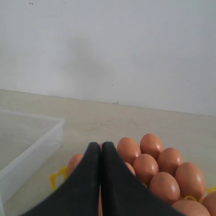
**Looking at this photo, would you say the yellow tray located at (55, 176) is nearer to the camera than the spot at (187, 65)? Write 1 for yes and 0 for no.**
1

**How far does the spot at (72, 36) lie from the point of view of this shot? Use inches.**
27.9 inches.

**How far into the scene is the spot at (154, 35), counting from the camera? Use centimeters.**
63.2 centimeters.

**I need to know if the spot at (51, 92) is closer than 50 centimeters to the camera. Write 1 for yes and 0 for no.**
0

